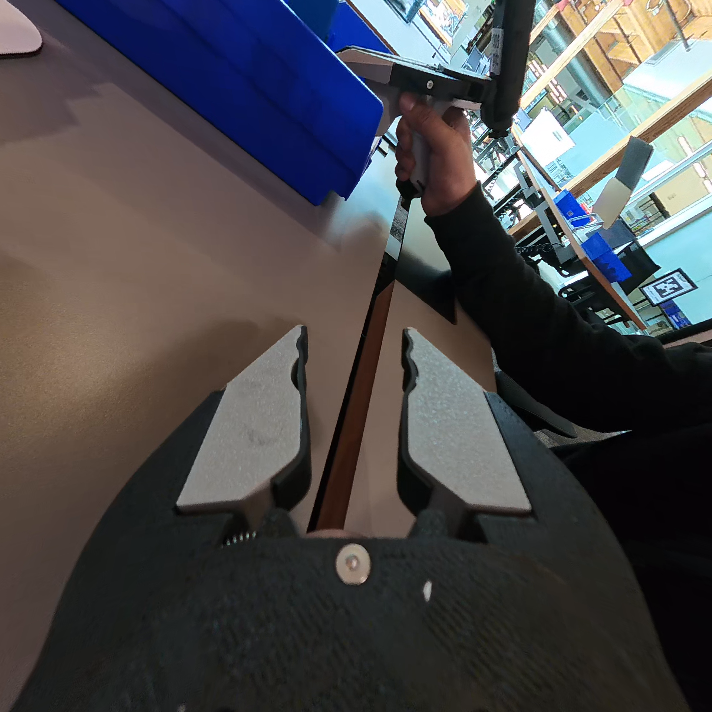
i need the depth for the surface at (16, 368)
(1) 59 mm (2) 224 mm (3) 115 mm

(3)

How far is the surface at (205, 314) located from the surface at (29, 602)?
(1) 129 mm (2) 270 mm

(1)

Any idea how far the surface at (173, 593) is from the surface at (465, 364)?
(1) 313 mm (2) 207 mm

(1)

